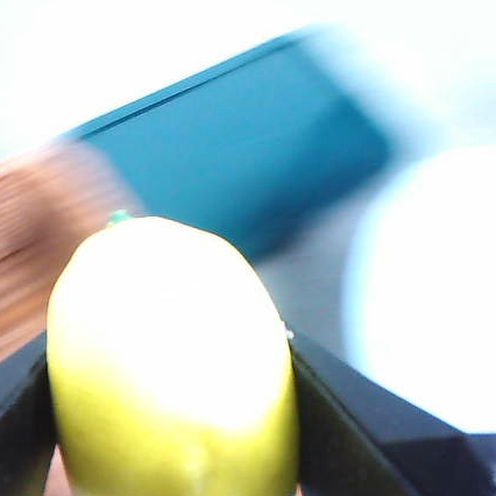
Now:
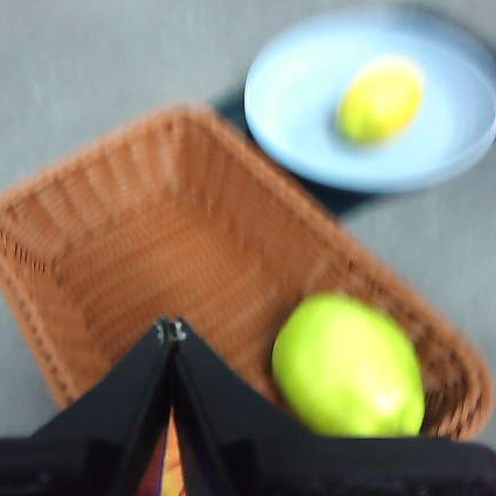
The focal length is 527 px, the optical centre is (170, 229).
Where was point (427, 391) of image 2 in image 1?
out of view
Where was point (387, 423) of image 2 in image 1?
out of view
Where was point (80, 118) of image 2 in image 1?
out of view
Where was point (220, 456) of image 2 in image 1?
on the gripper
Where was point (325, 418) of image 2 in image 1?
out of view
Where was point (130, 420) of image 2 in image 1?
on the gripper
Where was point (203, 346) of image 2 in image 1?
on the gripper
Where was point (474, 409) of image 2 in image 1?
out of view
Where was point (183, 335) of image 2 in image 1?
on the gripper
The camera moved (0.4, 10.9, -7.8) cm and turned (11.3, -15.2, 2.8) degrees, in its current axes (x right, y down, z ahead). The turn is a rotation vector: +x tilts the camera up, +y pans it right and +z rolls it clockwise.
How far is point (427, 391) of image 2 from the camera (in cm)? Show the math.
In image 1: out of view, so can't triangulate
Estimated depth ≈ 29.1 cm
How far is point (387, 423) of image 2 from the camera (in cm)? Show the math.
In image 1: out of view, so can't triangulate
Estimated depth ≈ 24.7 cm
